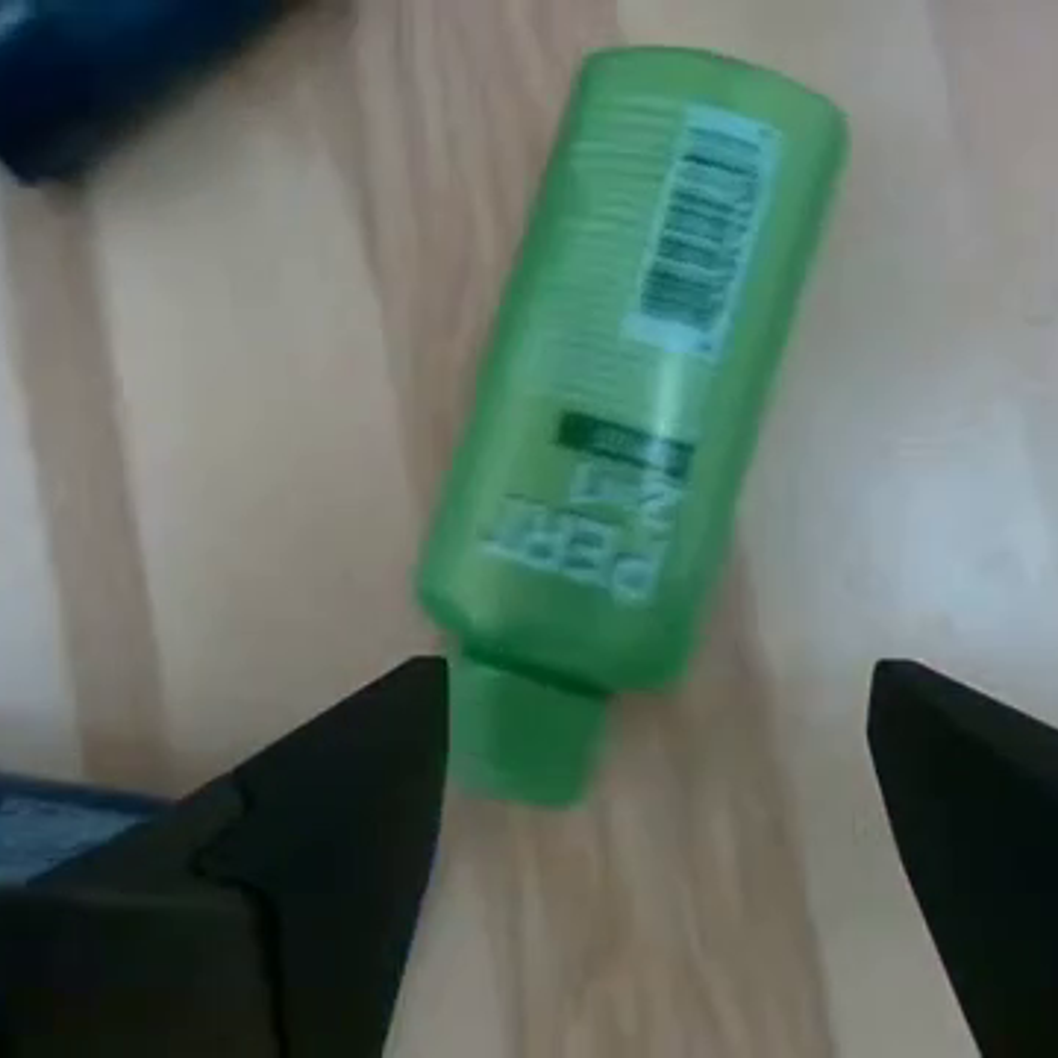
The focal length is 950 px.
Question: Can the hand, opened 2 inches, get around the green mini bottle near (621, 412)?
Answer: yes

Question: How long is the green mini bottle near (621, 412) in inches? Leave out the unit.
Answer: 4

